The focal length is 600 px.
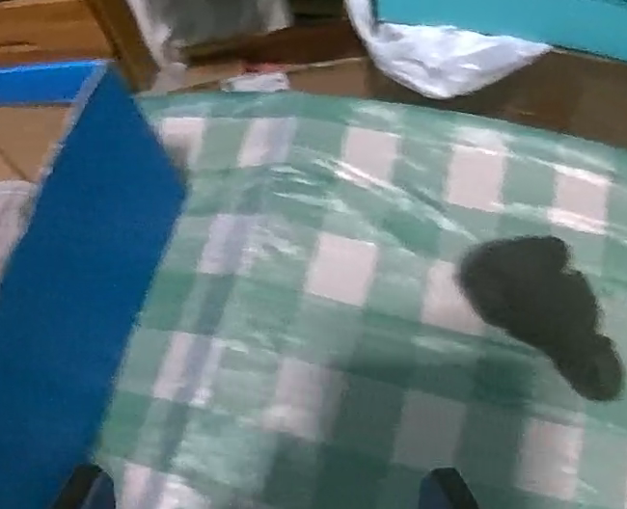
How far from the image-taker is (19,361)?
0.701 ft

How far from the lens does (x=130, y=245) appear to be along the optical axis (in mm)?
291

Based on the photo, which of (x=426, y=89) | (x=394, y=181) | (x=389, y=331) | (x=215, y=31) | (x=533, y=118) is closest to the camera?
(x=389, y=331)

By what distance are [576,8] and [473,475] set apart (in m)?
0.359

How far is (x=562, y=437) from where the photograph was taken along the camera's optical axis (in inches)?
10.18

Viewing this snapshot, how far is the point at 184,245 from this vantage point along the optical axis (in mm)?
325

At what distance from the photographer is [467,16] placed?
17.37 inches

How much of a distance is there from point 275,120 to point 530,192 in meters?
0.151

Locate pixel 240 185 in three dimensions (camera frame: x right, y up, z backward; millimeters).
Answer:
(-40, 39, -332)

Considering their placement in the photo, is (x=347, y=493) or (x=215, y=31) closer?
(x=347, y=493)

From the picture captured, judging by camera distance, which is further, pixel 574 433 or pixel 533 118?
pixel 533 118

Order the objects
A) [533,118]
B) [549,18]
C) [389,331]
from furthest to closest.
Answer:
[533,118] → [549,18] → [389,331]

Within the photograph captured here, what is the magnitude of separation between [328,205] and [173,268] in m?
0.091

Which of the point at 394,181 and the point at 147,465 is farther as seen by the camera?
the point at 394,181

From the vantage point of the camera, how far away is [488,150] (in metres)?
0.321

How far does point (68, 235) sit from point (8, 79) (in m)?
0.105

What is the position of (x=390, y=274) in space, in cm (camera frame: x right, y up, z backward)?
(3.9, -1.0, -30.1)

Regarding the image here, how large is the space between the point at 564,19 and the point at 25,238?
41.3 centimetres

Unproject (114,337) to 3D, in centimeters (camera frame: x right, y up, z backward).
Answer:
(-10.0, -4.1, -28.7)

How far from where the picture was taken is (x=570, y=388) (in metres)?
0.268

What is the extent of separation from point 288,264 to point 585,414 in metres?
0.167

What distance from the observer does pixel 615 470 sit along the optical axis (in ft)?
0.811

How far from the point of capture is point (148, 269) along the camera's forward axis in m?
0.313
